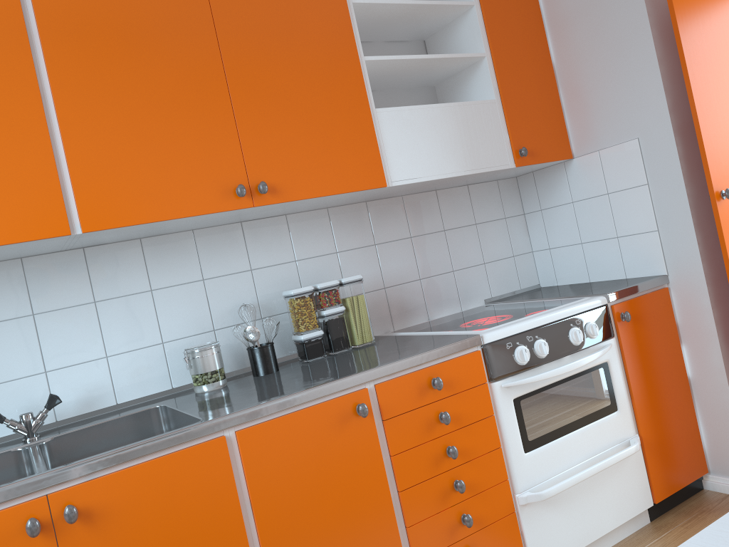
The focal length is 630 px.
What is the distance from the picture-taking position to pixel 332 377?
1794 millimetres

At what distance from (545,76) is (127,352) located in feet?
6.67

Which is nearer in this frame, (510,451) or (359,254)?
(510,451)

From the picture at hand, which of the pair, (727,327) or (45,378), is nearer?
(45,378)

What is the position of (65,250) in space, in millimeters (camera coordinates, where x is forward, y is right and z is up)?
(2069, -917, 53)

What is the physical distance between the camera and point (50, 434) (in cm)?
189

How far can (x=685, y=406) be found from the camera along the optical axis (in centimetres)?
245

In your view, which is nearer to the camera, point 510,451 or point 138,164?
point 138,164

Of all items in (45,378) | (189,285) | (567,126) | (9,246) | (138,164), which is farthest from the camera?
(567,126)

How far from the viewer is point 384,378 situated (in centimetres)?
183

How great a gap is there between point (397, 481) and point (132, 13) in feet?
5.19

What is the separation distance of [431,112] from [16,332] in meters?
1.64

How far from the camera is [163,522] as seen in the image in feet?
4.88

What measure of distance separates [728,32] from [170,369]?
2392 millimetres

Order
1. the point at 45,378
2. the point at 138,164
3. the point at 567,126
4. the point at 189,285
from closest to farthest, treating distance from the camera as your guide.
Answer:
the point at 138,164 < the point at 45,378 < the point at 189,285 < the point at 567,126

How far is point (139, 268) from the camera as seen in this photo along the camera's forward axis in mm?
2172

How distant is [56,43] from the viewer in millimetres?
1779

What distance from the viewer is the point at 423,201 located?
278cm

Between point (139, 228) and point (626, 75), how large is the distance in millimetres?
1924

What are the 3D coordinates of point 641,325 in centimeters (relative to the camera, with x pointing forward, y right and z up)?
(237, 112, -22)

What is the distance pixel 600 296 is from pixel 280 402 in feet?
4.26

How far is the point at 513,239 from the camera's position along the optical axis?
3015 millimetres

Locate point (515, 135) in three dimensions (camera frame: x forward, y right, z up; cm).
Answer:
(259, 70, 54)
